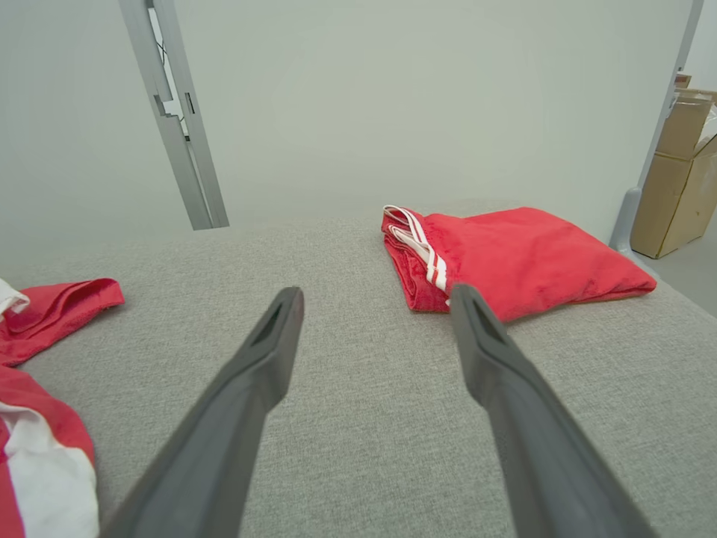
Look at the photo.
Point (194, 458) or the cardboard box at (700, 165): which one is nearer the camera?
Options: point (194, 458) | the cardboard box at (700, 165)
point (194, 458)
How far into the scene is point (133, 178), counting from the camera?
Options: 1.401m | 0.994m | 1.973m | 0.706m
0.706m
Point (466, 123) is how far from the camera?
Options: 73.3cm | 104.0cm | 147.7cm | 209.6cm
73.3cm
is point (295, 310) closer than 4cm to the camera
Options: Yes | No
No
